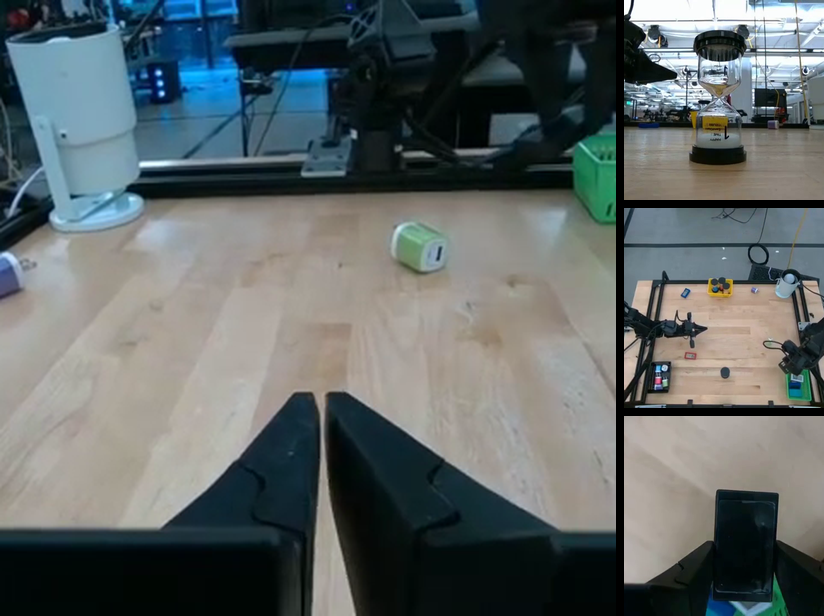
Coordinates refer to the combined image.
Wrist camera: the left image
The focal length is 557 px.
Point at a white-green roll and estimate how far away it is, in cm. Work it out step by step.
Position in the image: (420, 248)
Edge pixels: (390, 244), (445, 249)
Apparent size = √((445 − 390)² + (249 − 244)²) = 55 px
True size ≈ 4.2 cm
Depth = focal length × true size ÷ apparent size = 557 × 4.2 ÷ 55 = 42.5 cm
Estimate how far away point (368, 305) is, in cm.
39.6
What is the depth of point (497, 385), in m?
0.30
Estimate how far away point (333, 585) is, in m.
0.21
